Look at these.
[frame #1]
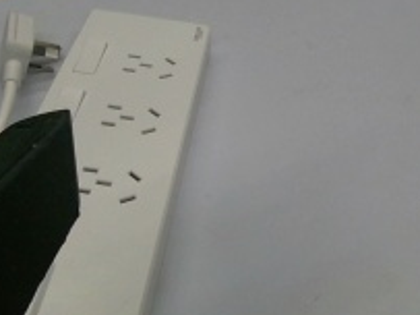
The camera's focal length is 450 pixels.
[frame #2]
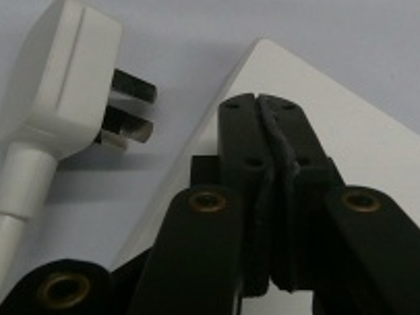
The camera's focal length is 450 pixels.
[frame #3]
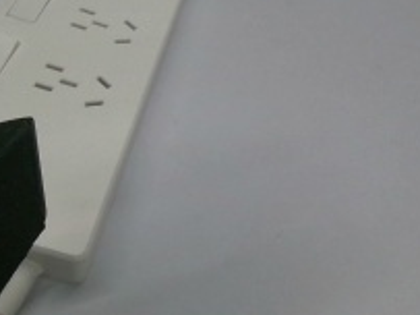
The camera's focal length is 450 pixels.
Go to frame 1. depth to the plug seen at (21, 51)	11 inches
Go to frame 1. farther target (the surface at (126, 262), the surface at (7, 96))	The surface at (7, 96)
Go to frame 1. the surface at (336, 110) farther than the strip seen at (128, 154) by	2 inches
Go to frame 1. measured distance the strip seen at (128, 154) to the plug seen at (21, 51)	4 inches
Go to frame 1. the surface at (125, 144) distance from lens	10 inches
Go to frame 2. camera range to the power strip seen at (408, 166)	5 inches
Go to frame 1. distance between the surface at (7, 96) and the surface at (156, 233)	5 inches
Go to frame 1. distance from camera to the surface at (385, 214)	10 inches
